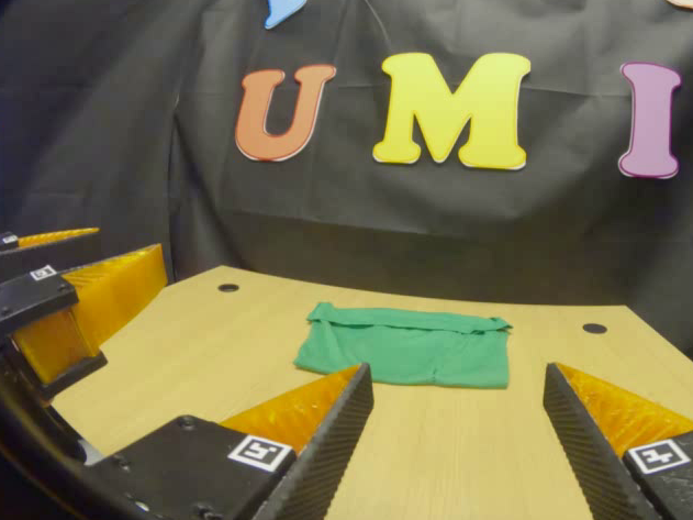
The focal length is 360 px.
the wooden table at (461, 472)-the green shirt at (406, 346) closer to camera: wooden table
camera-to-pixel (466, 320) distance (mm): 689
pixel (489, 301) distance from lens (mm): 790
